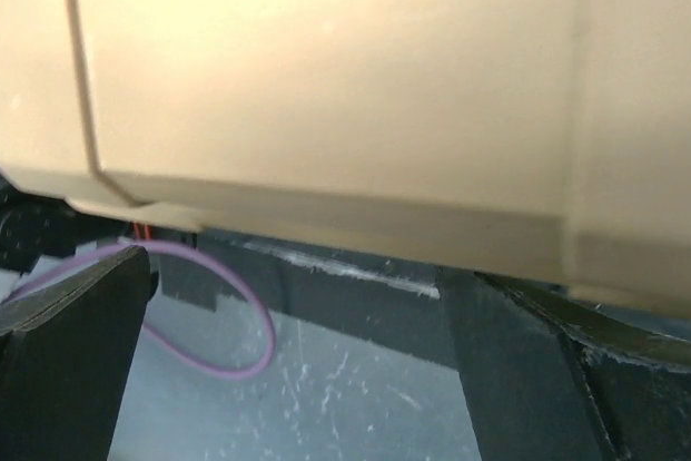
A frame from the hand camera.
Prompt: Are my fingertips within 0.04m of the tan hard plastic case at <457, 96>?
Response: No.

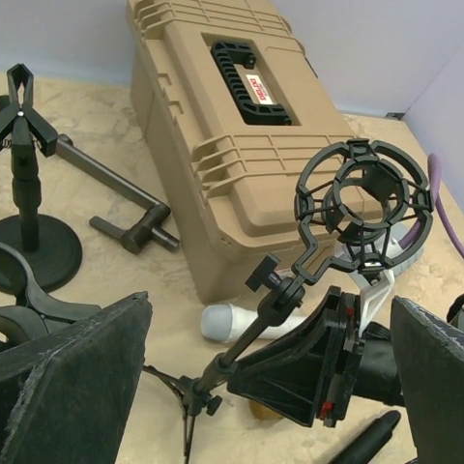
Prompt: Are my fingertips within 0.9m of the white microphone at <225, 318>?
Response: Yes.

